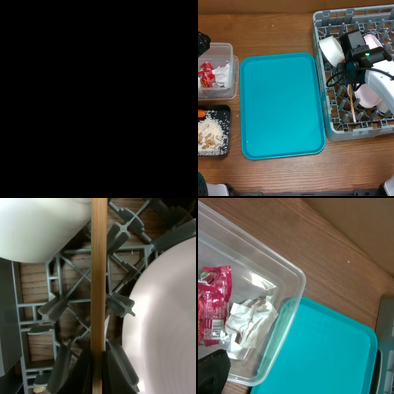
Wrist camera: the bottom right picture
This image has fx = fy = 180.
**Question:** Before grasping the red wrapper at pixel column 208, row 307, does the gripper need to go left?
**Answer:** yes

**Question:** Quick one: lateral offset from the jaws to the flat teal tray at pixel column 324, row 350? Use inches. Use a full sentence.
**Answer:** I need to move sideways to line up with the flat teal tray at pixel column 324, row 350, and the move is 1.0 inches to the right.

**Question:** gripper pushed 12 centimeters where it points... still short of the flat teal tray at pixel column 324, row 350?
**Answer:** yes

